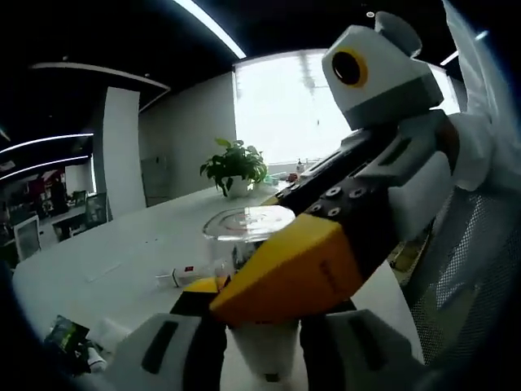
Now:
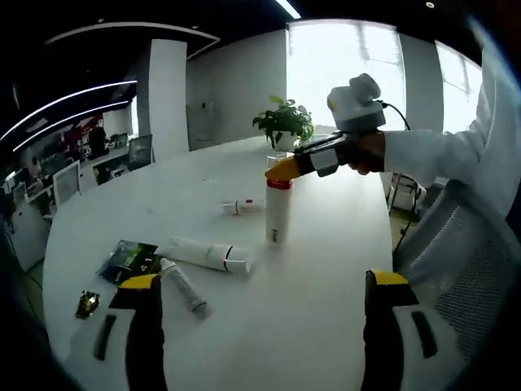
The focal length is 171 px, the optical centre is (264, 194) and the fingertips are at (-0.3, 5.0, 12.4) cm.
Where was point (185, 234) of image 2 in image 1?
[116, 315]
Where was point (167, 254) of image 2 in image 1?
[97, 341]
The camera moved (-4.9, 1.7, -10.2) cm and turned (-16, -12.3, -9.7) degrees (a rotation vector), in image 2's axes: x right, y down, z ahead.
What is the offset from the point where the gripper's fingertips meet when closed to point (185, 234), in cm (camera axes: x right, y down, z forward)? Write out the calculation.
Same point in image 1: (116, 315)
Lens distortion: too large to triangulate
Depth by eye ~ 32.9 cm
Right of the camera ~ -16.7 cm
Down from the camera ~ 8.3 cm
Offset = (right, down, depth) - fingertips = (-16.7, 8.3, 32.9) - (-0.3, 5.0, 12.4) = (-16.4, 3.3, 20.5) cm
Between the fingers? no
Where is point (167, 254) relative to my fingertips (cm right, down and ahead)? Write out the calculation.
Same point in image 1: (97, 341)
Lens distortion: too large to triangulate
Depth by eye ~ 26.2 cm
Right of the camera ~ -17.6 cm
Down from the camera ~ 10.9 cm
Offset = (right, down, depth) - fingertips = (-17.6, 10.9, 26.2) - (-0.3, 5.0, 12.4) = (-17.3, 5.9, 13.8) cm
Between the fingers? no
